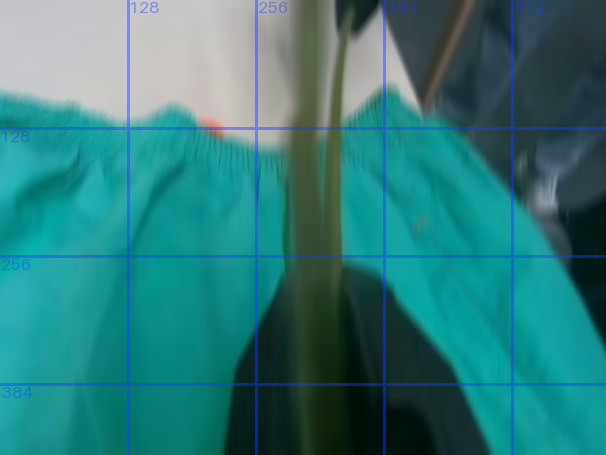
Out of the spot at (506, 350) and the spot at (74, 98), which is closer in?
the spot at (506, 350)
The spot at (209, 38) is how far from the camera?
Close to 287 mm.
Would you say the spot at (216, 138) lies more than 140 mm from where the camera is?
yep
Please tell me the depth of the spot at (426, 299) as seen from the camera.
Maybe 178 mm.
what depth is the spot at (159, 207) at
Looks like 193 mm.
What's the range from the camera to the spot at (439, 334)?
The depth is 170 mm.
